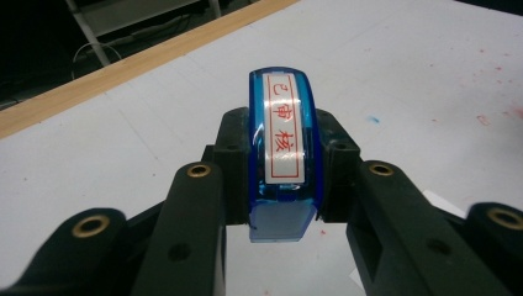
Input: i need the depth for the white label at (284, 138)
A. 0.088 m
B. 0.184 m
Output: A. 0.088 m
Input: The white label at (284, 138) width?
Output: 0.012 m.
